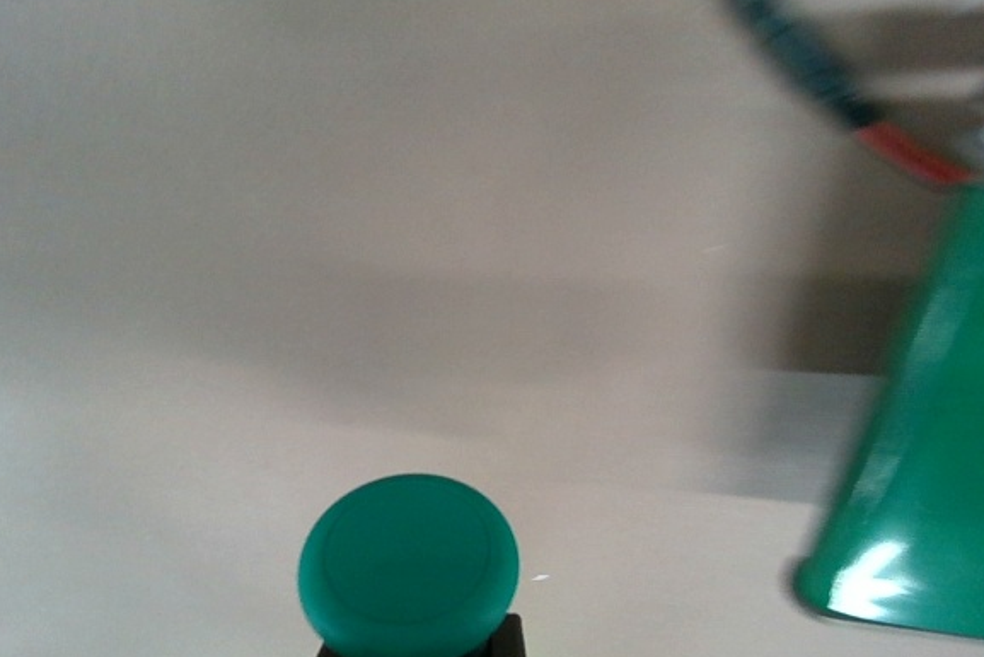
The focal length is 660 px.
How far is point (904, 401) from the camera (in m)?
0.168
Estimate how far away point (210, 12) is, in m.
0.200
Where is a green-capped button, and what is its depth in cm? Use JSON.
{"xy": [408, 563], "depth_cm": 12.2}
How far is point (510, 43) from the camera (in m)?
0.189
